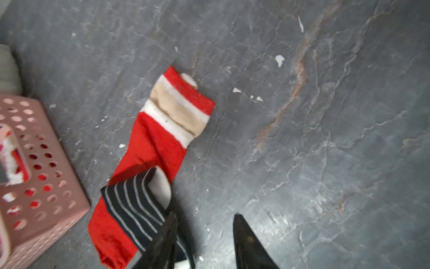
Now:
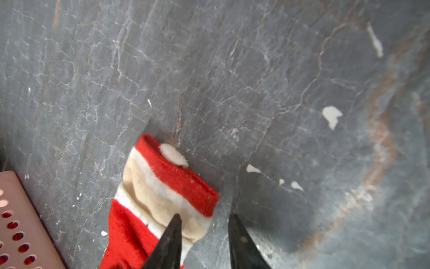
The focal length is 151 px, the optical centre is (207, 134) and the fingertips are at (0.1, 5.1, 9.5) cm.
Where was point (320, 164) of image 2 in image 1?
[272, 86]
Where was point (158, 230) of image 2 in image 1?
[173, 125]
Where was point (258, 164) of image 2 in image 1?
[240, 87]
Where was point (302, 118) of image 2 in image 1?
[265, 61]
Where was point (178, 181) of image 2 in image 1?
[191, 94]
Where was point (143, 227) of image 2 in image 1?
[160, 129]
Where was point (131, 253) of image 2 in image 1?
[147, 149]
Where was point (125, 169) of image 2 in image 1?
[153, 91]
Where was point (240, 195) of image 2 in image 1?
[227, 107]
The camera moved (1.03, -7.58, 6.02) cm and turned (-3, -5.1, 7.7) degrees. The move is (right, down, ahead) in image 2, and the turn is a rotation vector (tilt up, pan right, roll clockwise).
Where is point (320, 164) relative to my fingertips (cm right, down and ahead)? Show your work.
In image 1: (272, 86)
Lens distortion: small
With the camera's turn undone = (272, 86) rotated by (3, 5.1, -7.7) degrees = (282, 65)
Parallax in y = 65 - 164 = -99 px
Pixels from centre = 65 - 134 = -69 px
Depth = (focal length · move down - pixels from centre · move ahead) / parallax = (151 · (-7.58) - (-69) · 6.02) / (-99) = (-1144.58 - (-415.38)) / (-99) = -729.2 / (-99) = 7.4 cm
Right of the camera = (x - centre x) · depth / focal length = (320 - 207) · 7.4 / 151 = 5.5 cm
Down from the camera = (y - centre y) · depth / focal length = (164 - 134) · 7.4 / 151 = 1.5 cm
Offset = (right, down, depth) - fingertips = (5.5, 1.5, 7.4) - (0.1, 5.1, 9.5) = (5.4, -3.6, -2.1) cm
Between the fingers? no
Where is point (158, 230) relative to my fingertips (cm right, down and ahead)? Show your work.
In image 1: (173, 125)
Lens distortion: small
With the camera's turn undone = (173, 125) rotated by (3, 5.1, -7.7) degrees = (185, 121)
Parallax in y = 121 - 230 = -109 px
Pixels from centre = 121 - 134 = -13 px
Depth = (focal length · move down - pixels from centre · move ahead) / parallax = (151 · (-7.58) - (-13) · 6.02) / (-109) = (-1144.58 - (-78.26)) / (-109) = -1066.32 / (-109) = 9.8 cm
Right of the camera ≈ -3.1 cm
Down from the camera ≈ 5.7 cm
Offset = (right, down, depth) - fingertips = (-3.1, 5.7, 9.8) - (0.1, 5.1, 9.5) = (-3.2, 0.6, 0.3) cm
Between the fingers? maybe
